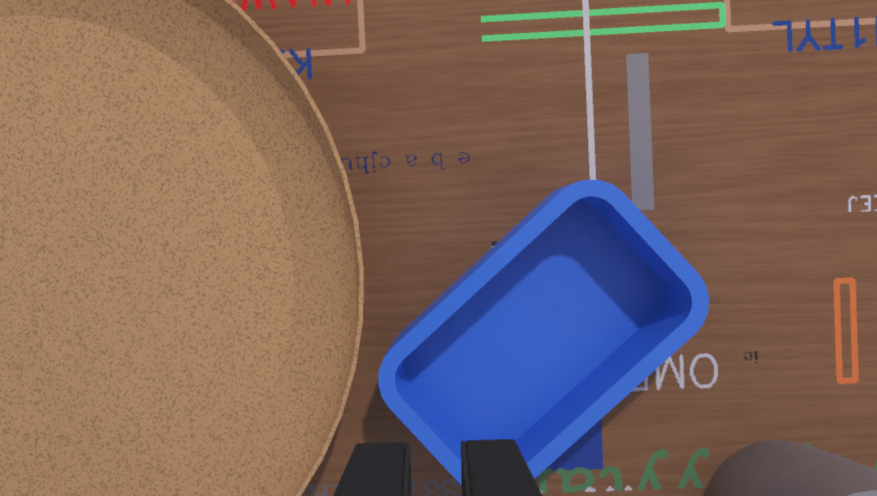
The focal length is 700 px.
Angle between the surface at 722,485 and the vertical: 9°
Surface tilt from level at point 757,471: 83°
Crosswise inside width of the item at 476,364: 4.8cm
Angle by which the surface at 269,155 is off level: 24°
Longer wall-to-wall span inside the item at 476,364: 8.6cm
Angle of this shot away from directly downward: 3°
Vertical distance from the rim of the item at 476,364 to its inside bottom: 2.6cm
